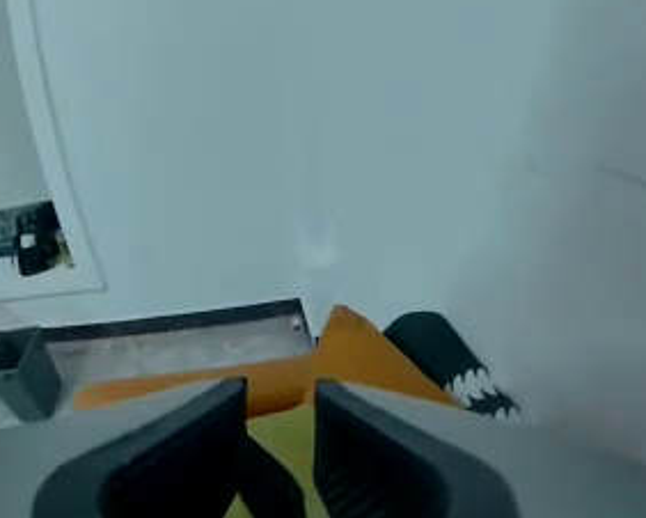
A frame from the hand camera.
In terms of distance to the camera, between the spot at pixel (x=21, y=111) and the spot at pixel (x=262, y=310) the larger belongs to the spot at pixel (x=262, y=310).
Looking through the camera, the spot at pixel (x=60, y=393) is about 114 cm away.
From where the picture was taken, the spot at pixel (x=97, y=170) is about 107 cm away.
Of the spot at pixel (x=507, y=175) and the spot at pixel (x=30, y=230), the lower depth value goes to the spot at pixel (x=507, y=175).
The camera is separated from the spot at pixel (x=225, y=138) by 116 cm.
